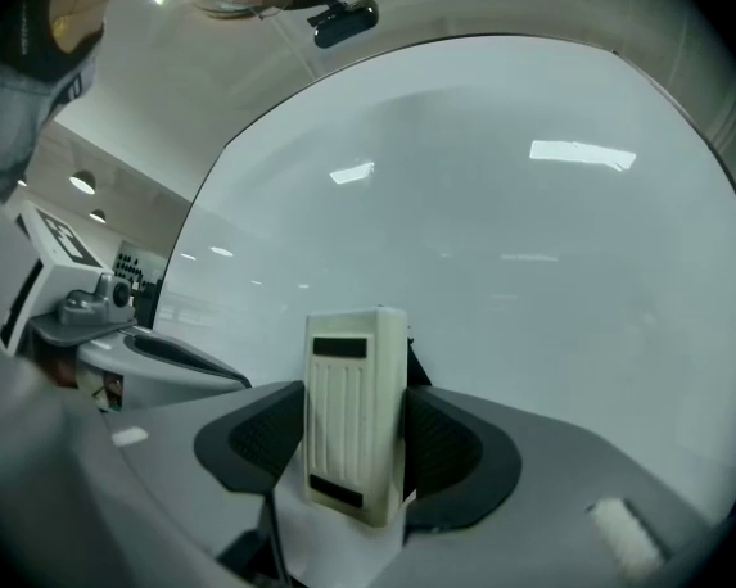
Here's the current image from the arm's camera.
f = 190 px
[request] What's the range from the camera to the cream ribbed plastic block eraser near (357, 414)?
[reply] Around 0.081 meters
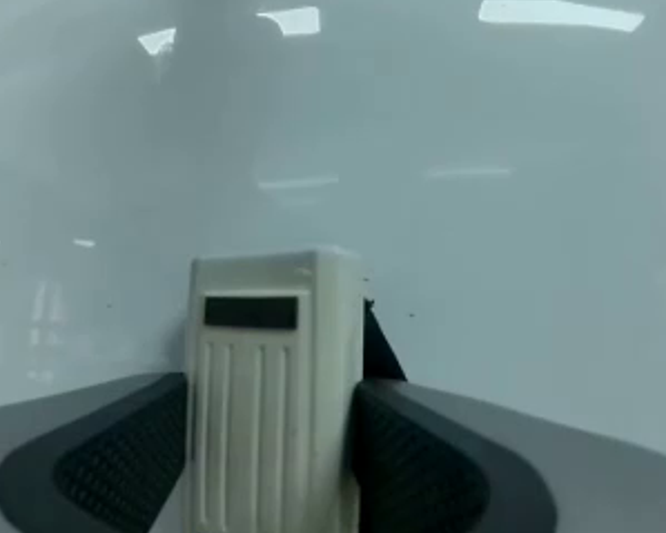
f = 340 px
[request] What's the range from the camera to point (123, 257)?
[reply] Around 0.154 meters
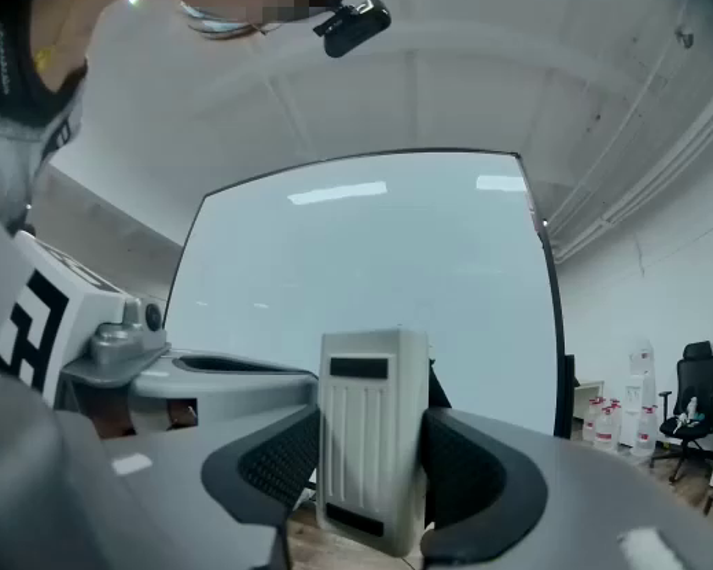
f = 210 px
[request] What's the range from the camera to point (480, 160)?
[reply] Around 0.537 meters
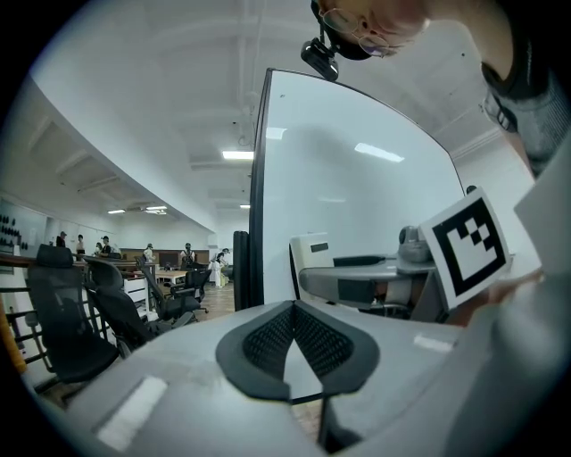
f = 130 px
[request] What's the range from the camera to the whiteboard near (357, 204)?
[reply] Around 0.267 meters
